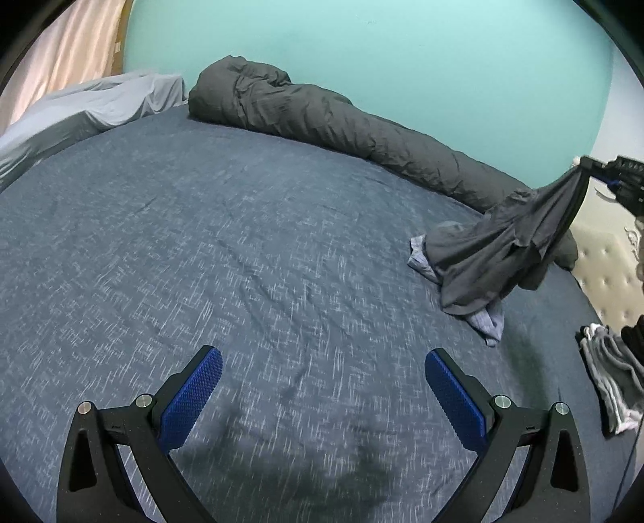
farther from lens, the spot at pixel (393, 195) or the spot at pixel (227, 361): the spot at pixel (393, 195)
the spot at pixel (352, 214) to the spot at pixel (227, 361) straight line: 328 mm
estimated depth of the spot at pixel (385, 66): 717 mm
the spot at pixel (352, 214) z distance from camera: 432 mm
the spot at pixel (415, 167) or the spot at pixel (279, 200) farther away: the spot at pixel (415, 167)
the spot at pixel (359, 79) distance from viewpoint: 767 mm
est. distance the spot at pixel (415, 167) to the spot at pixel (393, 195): 201 mm
